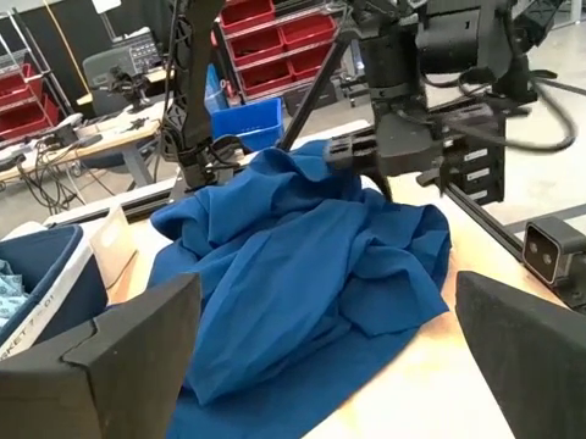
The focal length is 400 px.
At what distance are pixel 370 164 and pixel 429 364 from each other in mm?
208

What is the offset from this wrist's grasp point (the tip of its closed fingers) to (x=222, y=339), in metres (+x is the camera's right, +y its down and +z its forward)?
(-0.065, 0.072, 0.193)

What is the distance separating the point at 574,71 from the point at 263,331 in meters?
3.964

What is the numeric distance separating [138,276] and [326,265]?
348mm

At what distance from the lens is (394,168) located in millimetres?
367

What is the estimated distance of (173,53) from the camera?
55.5 centimetres

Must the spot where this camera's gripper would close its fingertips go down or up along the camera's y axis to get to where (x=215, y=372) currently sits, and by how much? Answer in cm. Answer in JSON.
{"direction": "down", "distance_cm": 9.7}

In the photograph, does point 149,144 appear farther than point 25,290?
Yes

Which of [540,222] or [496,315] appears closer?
[496,315]

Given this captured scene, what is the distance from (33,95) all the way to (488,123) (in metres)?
4.647

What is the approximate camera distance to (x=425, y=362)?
1.037 feet

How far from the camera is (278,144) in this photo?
711 millimetres

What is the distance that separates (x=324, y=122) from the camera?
11.023 feet

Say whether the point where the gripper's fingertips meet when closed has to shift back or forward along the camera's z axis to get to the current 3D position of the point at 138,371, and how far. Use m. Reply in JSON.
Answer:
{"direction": "back", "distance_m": 0.037}

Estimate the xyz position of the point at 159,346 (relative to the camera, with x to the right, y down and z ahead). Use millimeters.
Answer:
(-27, 26, 80)

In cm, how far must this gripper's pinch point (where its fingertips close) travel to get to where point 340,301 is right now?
26.5

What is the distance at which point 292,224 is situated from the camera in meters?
0.369

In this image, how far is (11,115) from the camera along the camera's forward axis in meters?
4.004

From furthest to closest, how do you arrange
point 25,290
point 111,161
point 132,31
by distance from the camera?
point 132,31 → point 111,161 → point 25,290

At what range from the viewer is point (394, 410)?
289mm

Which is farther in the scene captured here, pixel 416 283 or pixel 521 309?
pixel 416 283

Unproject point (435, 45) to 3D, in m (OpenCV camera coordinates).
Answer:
(0.120, -0.147, 0.332)

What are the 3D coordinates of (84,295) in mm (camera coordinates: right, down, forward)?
(-223, 82, 422)

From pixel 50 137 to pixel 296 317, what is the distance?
2143 mm

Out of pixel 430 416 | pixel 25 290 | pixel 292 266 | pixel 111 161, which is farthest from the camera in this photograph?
pixel 111 161

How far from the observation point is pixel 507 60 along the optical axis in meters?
0.347

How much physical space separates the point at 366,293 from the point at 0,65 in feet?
15.912
